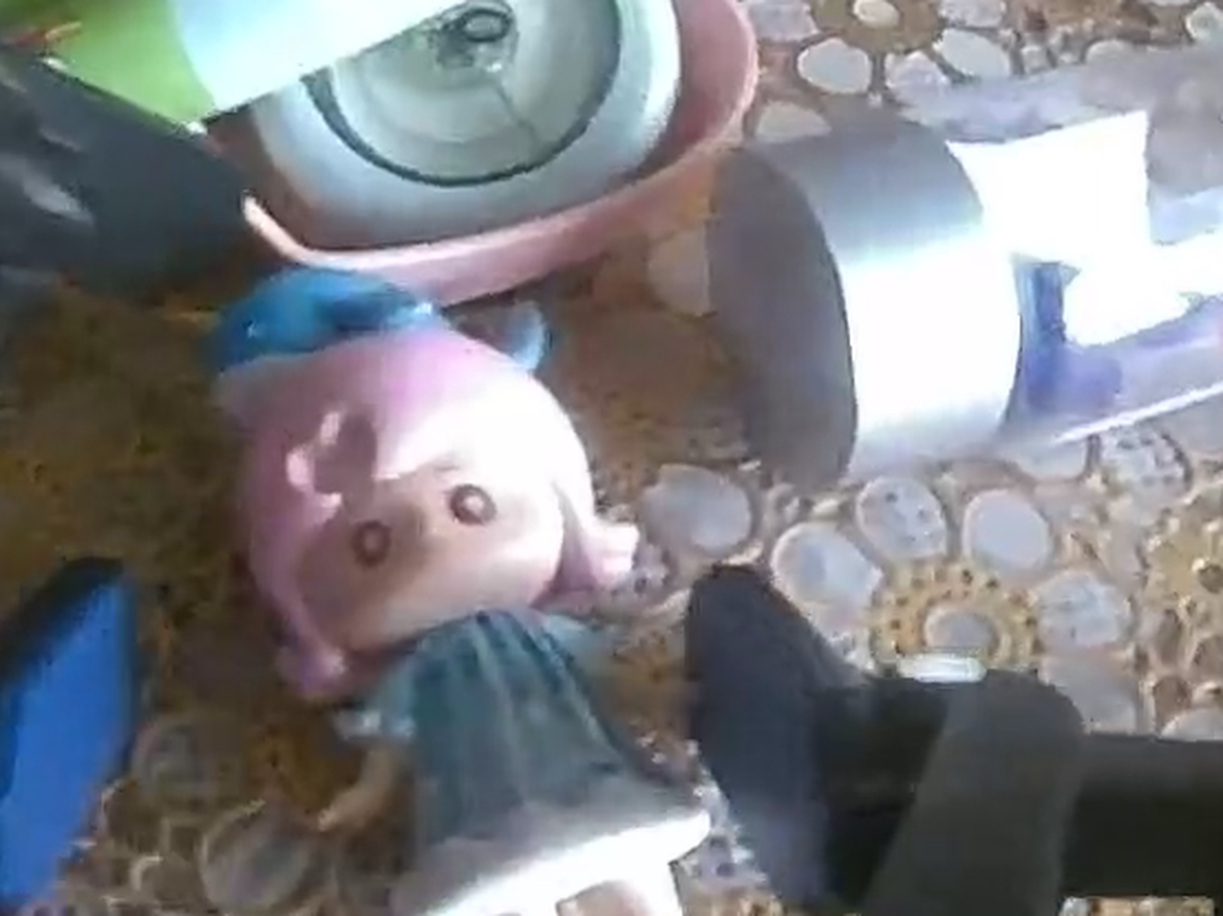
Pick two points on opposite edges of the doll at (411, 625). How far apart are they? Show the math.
Actual span ~ 3.4 cm
Edge pixels: (283, 661), (628, 567)
Span in the image = sqrt((628 - 283)**2 + (661 - 567)**2) = 358 px
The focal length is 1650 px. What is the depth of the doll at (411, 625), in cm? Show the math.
Depth = focal length * actual span / span in the image = 1650 * 3.4 / 358 = 15.7 cm
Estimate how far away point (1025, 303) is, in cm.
15.7
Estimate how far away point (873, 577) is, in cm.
17.5
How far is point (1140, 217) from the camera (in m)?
0.16
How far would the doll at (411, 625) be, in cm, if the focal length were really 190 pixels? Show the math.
Depth = focal length * actual span / span in the image = 190 * 3.4 / 358 = 1.8 cm
